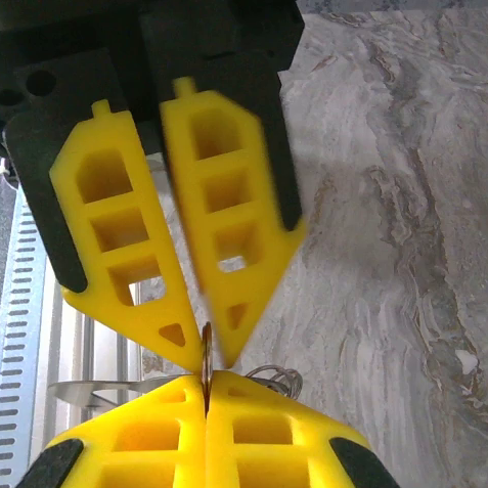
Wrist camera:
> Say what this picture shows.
Two pairs of yellow gripper fingers meet around a thin metal ring or loop, above a marble-look surface.
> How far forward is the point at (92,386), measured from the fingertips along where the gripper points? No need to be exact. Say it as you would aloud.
Seven inches.
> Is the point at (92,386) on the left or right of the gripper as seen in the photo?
Left.
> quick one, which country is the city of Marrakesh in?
Morocco
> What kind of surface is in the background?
It's a grey and brown veined surface that looks like marble or stone.
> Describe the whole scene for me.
Yellow fingers with cut-out windows come in from the top on a black gripper, and another yellow pair comes up from the bottom, with a thin metal loop held between them. Behind them is a grey-brown veined surface, with some coiled metal wire or rings near the lower fingers. On the left there are metal rails and a pale strip with rows of slots.
